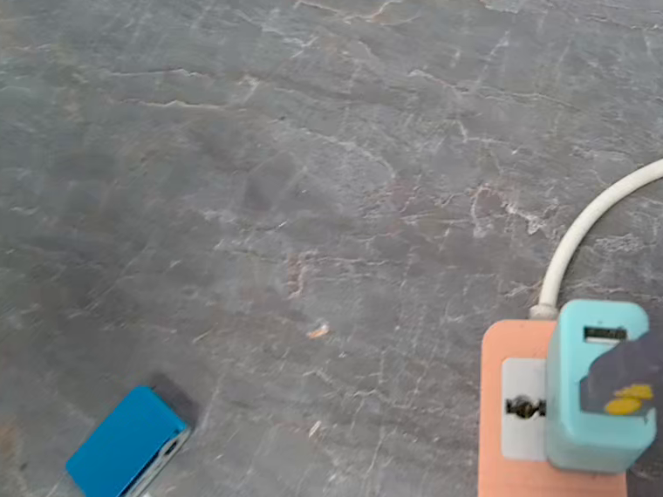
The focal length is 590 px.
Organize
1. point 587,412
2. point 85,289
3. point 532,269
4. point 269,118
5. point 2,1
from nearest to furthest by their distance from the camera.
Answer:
point 587,412 → point 532,269 → point 85,289 → point 269,118 → point 2,1

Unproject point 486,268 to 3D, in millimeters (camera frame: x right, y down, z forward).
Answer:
(72, 9, 260)

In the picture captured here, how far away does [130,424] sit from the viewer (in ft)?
0.835

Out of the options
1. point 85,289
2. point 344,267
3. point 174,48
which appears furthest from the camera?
point 174,48

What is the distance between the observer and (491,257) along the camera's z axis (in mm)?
262

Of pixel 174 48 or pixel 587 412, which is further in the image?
pixel 174 48

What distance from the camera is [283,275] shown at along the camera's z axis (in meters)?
0.284

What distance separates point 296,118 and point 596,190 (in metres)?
0.162

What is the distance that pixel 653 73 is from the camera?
0.287m

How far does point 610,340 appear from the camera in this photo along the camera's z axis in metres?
0.158

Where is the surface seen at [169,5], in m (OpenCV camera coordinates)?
(-0.096, -0.141, 0.393)

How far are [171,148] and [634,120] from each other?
244mm

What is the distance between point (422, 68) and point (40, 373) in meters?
0.234

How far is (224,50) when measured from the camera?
36.4cm

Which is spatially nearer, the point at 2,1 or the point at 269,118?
the point at 269,118

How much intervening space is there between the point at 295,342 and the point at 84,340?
0.326 feet

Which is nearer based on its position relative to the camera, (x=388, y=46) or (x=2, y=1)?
(x=388, y=46)

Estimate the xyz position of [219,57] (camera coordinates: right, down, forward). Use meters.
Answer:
(-0.061, -0.104, 0.362)

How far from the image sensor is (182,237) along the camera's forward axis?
1.010 feet

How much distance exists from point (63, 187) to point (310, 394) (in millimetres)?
180

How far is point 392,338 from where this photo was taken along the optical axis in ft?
0.841

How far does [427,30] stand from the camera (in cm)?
33.6

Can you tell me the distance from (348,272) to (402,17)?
0.157 metres
